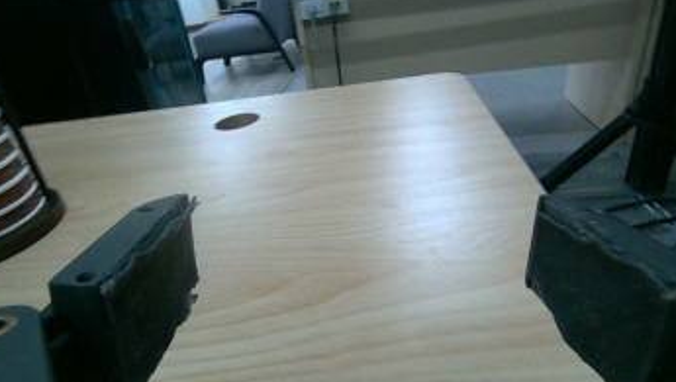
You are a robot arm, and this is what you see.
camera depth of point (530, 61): 157 cm
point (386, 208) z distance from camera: 27 cm
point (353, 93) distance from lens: 49 cm
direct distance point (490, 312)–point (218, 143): 30 cm
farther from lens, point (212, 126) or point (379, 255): point (212, 126)
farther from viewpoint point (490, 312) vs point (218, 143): point (218, 143)
